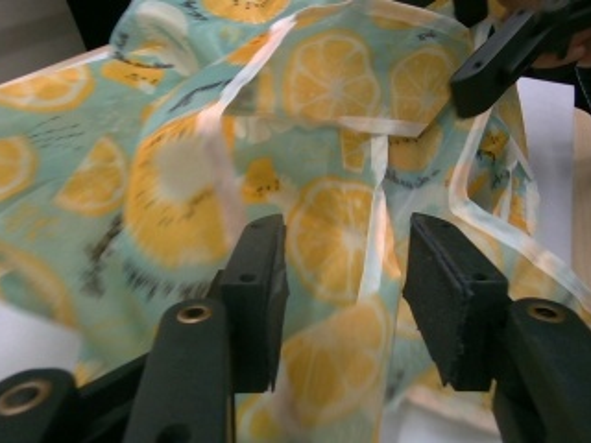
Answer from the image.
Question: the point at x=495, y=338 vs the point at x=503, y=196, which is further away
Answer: point at x=503, y=196

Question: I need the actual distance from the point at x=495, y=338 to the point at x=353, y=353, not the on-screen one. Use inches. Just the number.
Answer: 2.5

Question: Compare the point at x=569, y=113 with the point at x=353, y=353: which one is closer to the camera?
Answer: point at x=353, y=353

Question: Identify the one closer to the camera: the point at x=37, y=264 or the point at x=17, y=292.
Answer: point at x=37, y=264

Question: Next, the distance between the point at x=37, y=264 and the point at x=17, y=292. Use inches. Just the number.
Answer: 2.0

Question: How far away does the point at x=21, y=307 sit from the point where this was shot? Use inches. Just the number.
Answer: 5.5

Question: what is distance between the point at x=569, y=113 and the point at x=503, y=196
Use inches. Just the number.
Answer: 9.3

